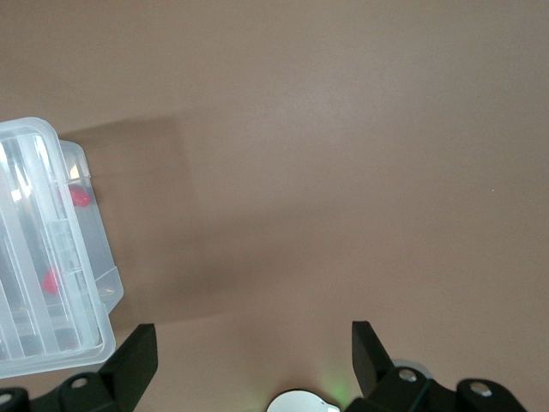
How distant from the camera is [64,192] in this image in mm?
488

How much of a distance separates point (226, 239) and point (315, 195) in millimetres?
199

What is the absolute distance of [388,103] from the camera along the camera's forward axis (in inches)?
24.25

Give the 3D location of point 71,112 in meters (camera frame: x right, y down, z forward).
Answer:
(-0.398, -0.185, 0.639)

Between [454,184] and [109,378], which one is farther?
[454,184]

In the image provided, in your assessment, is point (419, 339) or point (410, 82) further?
point (419, 339)

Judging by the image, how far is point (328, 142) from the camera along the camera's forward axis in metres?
0.63

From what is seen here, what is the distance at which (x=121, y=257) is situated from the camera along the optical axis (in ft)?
2.26

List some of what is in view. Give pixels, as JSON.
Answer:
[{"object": "box", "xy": [102, 300]}]

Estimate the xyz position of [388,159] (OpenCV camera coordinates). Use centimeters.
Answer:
(21.3, -9.2, 63.3)

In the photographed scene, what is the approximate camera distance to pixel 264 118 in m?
0.63

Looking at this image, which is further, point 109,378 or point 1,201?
point 1,201

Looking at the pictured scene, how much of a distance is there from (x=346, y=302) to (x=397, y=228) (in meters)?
0.18

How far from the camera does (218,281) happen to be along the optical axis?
68.9 cm

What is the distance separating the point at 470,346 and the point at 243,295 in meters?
0.49

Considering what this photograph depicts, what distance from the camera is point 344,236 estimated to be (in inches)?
26.10

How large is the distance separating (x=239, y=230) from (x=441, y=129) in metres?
0.43

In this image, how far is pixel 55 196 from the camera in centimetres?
49.8
